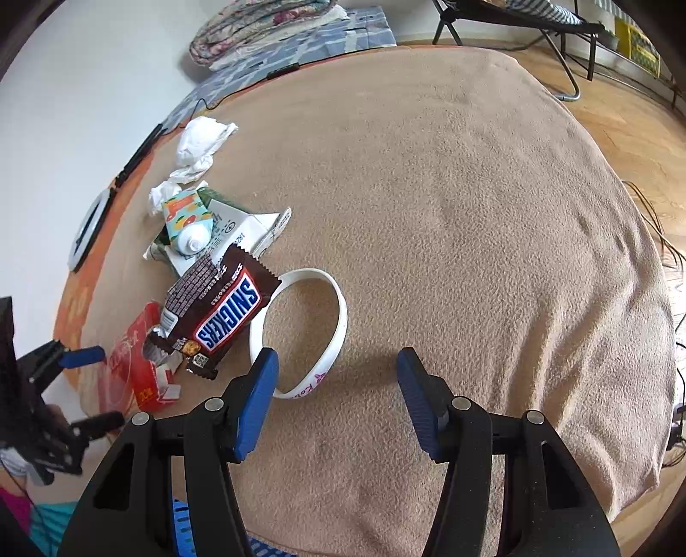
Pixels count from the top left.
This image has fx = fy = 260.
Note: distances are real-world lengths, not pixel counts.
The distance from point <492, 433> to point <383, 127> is 0.229 m.
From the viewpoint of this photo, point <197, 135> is 0.220 m away.
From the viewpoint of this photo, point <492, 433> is 0.057 m away.
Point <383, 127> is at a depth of 0.198 m.
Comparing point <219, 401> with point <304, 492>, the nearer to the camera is point <219, 401>.
